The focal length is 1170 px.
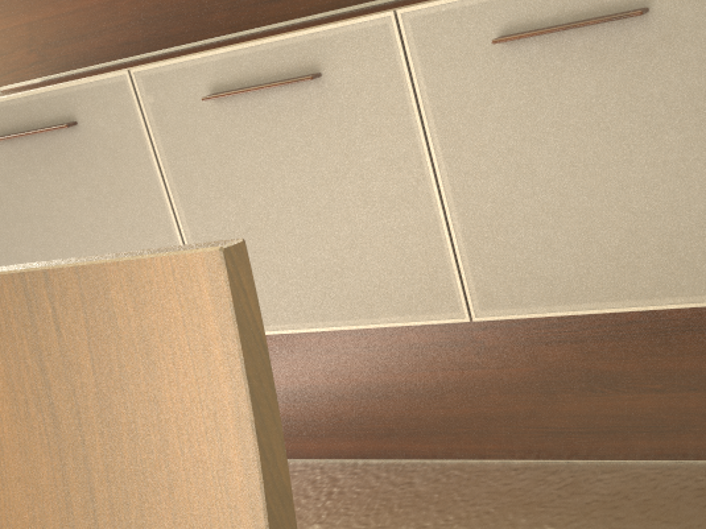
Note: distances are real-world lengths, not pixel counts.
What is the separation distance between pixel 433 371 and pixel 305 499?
1.40 ft

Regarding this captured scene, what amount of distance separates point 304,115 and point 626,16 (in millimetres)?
654

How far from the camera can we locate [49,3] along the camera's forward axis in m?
2.85

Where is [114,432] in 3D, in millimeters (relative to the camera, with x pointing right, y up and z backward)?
(-113, -80, -565)

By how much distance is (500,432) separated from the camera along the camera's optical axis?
2595 millimetres

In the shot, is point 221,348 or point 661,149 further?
point 661,149

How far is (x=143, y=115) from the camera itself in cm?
237

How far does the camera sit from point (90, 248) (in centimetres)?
257

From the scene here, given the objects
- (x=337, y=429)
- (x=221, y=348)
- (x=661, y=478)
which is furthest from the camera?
(x=337, y=429)

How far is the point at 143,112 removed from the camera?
93.2 inches

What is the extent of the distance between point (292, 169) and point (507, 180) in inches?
17.4

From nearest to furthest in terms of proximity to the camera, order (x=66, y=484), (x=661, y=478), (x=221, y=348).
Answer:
(x=221, y=348)
(x=66, y=484)
(x=661, y=478)

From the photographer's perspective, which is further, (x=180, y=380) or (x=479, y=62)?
(x=479, y=62)

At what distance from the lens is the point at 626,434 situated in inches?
95.6

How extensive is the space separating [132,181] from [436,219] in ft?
2.28

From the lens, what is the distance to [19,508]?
61 centimetres

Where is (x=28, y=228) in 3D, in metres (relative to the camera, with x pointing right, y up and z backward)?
(-0.71, 0.08, -2.65)

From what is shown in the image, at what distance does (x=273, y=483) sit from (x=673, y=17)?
1.40m

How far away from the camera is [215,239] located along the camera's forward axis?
2.37 m

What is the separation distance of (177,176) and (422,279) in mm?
560

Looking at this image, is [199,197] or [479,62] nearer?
[479,62]

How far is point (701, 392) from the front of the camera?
230 centimetres

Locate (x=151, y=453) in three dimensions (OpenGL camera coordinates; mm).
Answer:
(-93, -88, -553)
